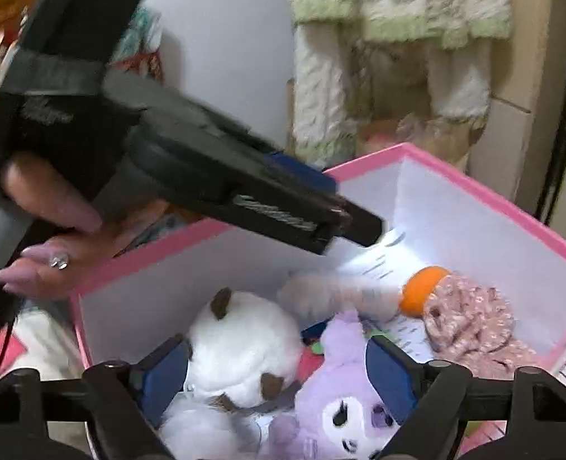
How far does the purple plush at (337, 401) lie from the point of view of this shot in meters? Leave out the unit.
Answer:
0.202
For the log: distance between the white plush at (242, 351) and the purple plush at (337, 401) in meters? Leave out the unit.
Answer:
0.068
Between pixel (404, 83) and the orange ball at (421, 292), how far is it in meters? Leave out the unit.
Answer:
1.131
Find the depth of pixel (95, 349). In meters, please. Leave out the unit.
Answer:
0.250
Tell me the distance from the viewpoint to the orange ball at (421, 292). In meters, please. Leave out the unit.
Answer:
0.308
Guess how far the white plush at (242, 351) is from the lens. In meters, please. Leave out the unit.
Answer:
0.242
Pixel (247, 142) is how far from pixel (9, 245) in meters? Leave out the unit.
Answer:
0.133
